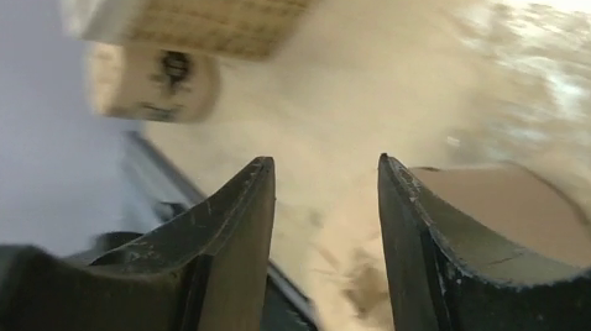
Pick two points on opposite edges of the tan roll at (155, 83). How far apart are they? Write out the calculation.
Real span: about 14.9 cm
Edge pixels: (87, 77), (216, 90)
Span in the image = sqrt((216 - 87)^2 + (90 - 77)^2) = 130 px
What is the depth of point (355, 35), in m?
0.40
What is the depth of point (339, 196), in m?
0.41
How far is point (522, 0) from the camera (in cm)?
29.4
